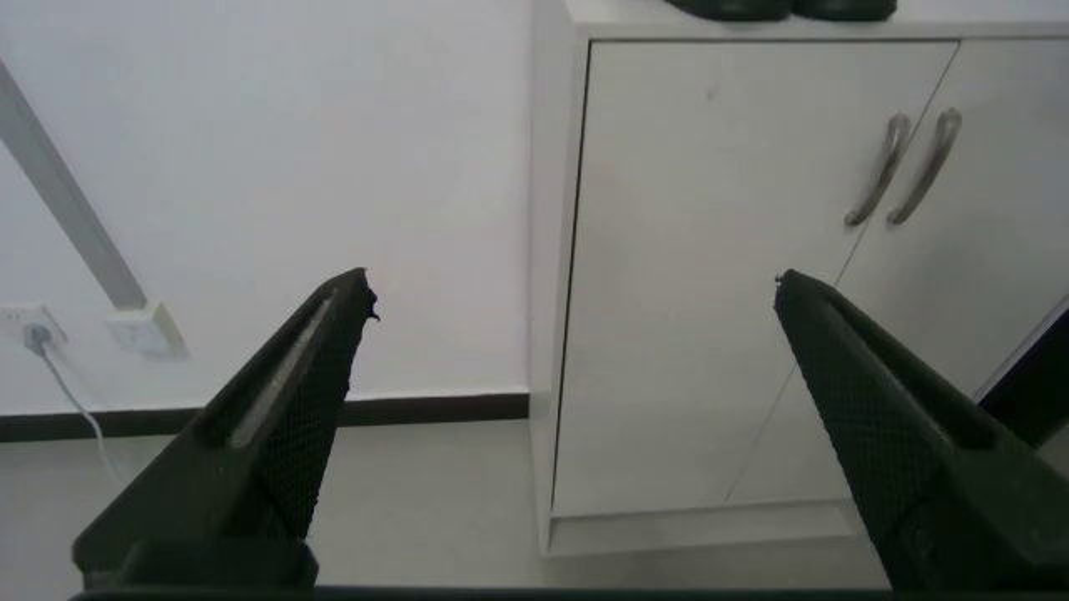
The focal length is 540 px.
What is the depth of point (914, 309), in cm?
57.3
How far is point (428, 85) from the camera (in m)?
0.667
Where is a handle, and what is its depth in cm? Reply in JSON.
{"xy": [947, 124], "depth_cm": 42.1}
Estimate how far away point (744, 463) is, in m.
0.770
